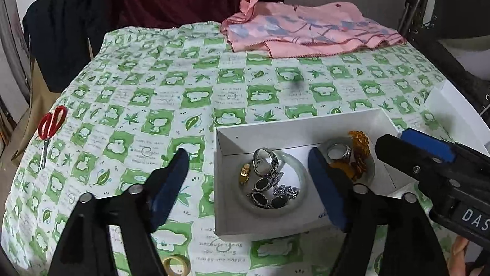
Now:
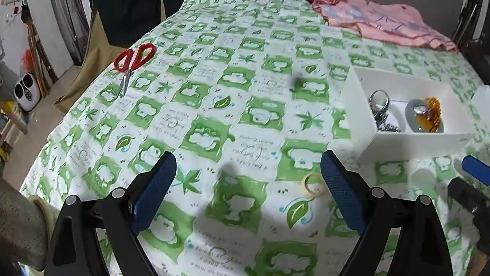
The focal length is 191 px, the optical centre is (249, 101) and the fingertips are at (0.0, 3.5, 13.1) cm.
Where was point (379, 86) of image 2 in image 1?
[264, 141]
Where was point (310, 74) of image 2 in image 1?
[188, 131]
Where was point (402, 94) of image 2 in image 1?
[309, 137]
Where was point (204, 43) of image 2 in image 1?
[102, 102]
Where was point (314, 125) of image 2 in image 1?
[180, 201]
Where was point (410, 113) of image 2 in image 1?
[319, 164]
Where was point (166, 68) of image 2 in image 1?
[70, 136]
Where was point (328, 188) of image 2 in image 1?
[190, 270]
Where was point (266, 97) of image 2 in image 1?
[138, 168]
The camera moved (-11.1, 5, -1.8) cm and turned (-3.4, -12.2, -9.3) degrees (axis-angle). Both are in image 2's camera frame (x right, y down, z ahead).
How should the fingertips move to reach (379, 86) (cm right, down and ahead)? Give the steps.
Same point in image 1: (264, 141)
Lens distortion: too large to triangulate
Estimated depth ≈ 19.5 cm
Right of the camera ≈ 16.0 cm
Down from the camera ≈ -1.7 cm
From the fingertips = (right, down, depth) − fingertips = (16.0, -1.7, 19.5) − (0.0, 3.5, 13.1) = (16.0, -5.2, 6.4) cm
Between the fingers? no
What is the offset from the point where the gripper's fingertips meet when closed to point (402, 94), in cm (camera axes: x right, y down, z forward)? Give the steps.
Same point in image 1: (309, 137)
Lens distortion: too large to triangulate
Estimated depth ≈ 19.3 cm
Right of the camera ≈ 20.3 cm
Down from the camera ≈ -0.9 cm
From the fingertips = (right, down, depth) − fingertips = (20.3, -0.9, 19.3) − (0.0, 3.5, 13.1) = (20.3, -4.4, 6.2) cm
Between the fingers? no
